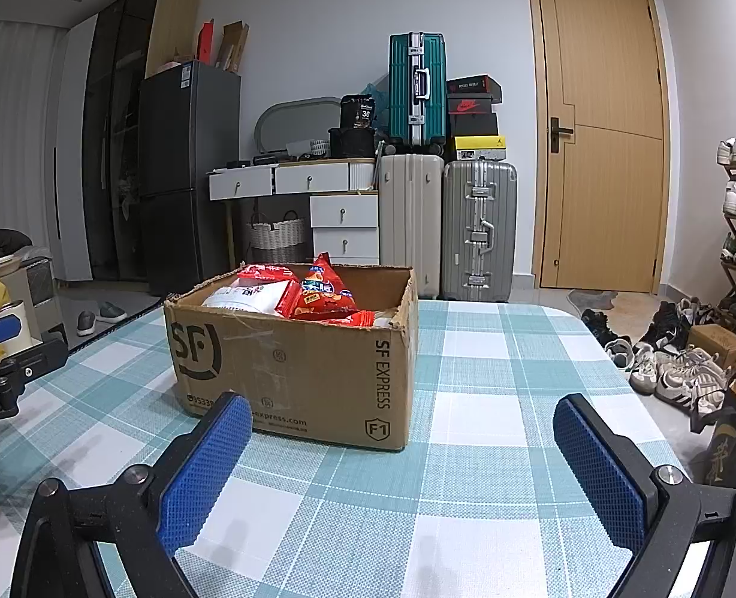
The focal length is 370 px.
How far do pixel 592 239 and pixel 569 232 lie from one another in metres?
0.191

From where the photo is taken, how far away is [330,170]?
1970mm

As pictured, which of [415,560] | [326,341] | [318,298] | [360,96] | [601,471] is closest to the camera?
[601,471]

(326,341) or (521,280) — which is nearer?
(326,341)

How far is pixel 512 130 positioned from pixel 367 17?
1326 millimetres

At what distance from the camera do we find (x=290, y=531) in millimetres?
214

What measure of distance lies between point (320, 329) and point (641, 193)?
2.771 metres

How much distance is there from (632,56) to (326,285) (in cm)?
292.5

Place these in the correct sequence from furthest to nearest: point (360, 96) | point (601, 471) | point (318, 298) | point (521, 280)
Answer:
1. point (521, 280)
2. point (360, 96)
3. point (318, 298)
4. point (601, 471)

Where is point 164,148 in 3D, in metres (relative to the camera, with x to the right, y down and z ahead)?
(-1.445, -1.032, 2.134)

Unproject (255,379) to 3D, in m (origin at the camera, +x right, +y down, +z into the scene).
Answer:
(-0.093, 0.066, 0.289)

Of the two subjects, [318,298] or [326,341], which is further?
[318,298]

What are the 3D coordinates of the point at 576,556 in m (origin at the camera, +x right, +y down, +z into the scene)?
(0.123, 0.162, 0.158)

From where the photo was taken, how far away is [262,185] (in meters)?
2.075

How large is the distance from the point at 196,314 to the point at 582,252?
2.607 m

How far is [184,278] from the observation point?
94.51 inches

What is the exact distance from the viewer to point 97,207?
8.288 ft

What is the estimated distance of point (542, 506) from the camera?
0.679ft

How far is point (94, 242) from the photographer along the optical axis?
264.9cm

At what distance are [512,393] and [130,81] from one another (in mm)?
3271

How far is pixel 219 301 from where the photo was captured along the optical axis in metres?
0.310

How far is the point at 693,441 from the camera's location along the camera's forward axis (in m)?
0.754

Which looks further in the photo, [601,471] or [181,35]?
[181,35]
